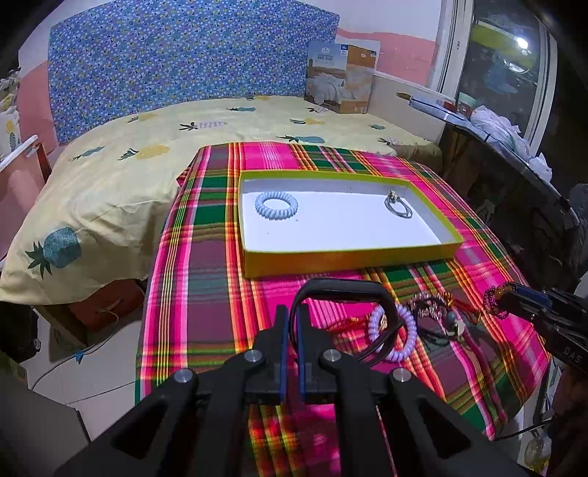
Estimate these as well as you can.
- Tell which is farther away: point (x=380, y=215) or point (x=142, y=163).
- Point (x=142, y=163) is the more distant one.
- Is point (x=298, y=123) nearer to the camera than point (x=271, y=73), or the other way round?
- Point (x=298, y=123), by the look of it.
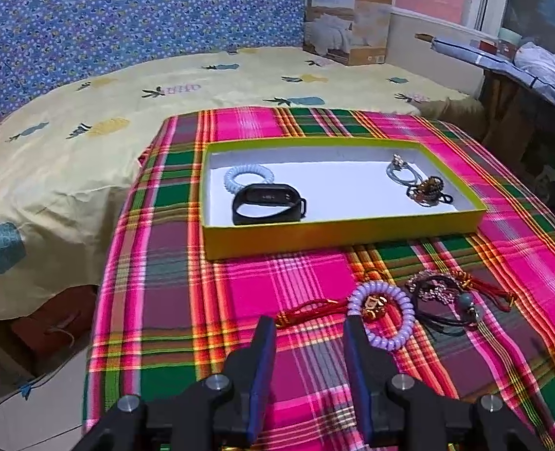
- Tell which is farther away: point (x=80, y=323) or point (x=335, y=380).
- Point (x=80, y=323) is the more distant one.
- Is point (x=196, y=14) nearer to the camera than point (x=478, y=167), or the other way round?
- Point (x=478, y=167), by the look of it.
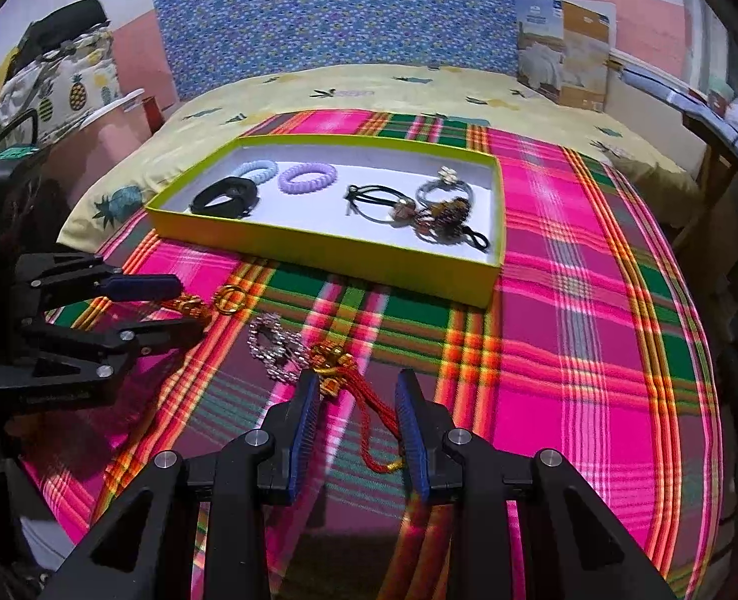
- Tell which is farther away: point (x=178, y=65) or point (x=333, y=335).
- Point (x=178, y=65) is the more distant one.
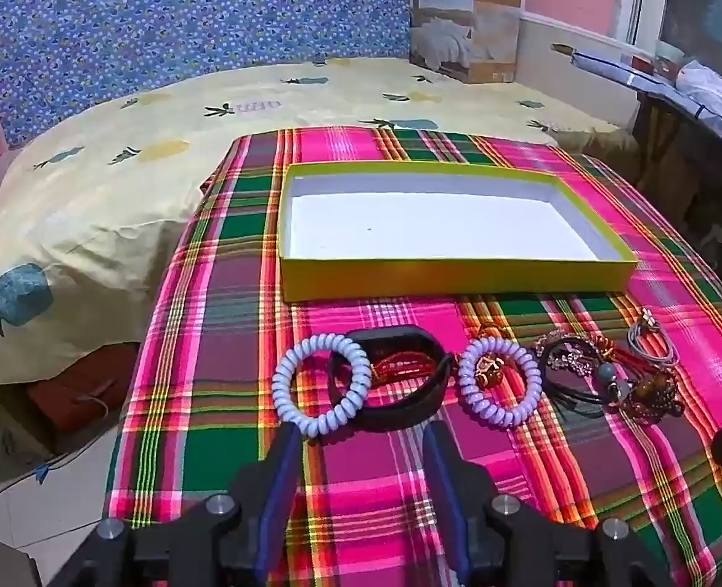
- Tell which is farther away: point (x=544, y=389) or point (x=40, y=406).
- Point (x=40, y=406) is the more distant one.
